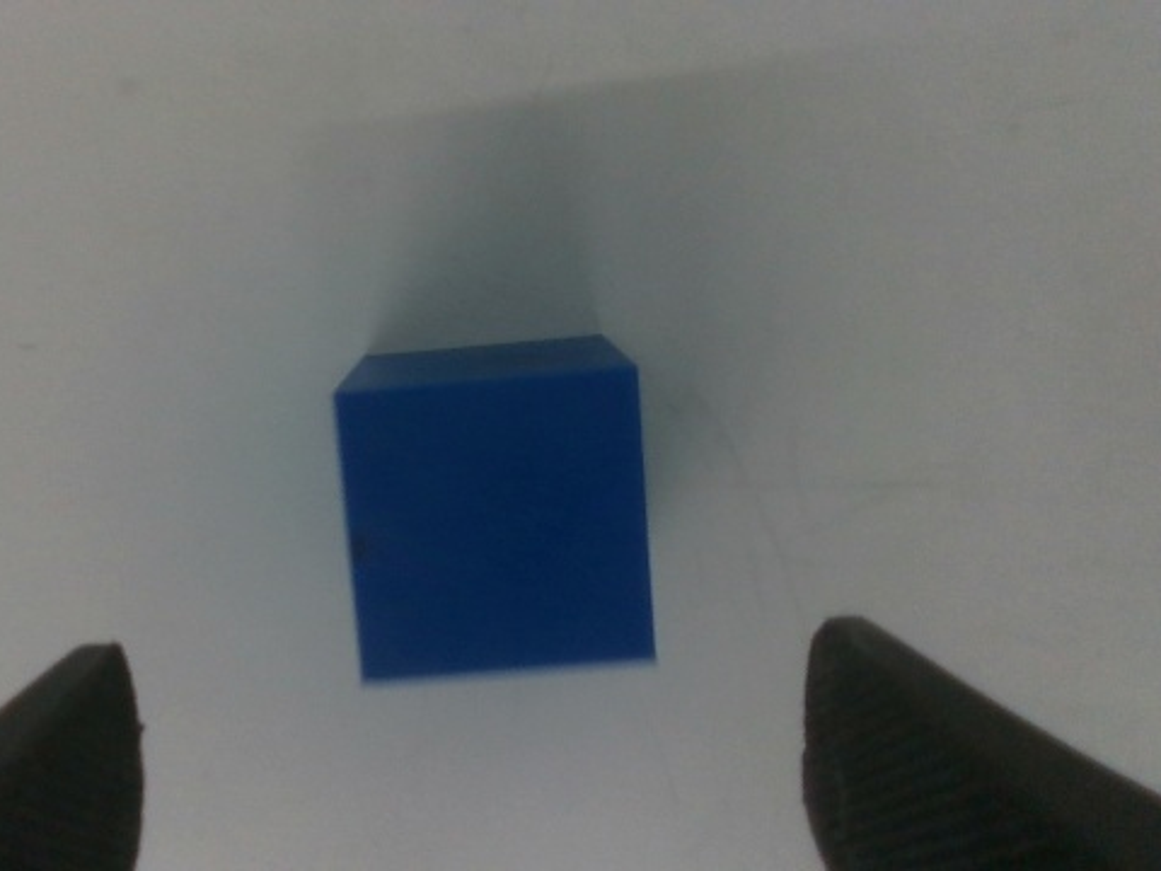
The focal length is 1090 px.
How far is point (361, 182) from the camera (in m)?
0.210
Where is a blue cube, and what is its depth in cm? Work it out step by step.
Pixel: (492, 475)
Edge pixels: (346, 519), (645, 496)
Size in the image = √((645 − 346)² + (519 − 496)²) = 300 px
Real size ≈ 4.7 cm
Distance = focal length × real size ÷ size in the image = 1090 × 4.7 ÷ 300 = 17.1 cm
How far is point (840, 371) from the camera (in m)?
0.215
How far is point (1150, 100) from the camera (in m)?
0.206
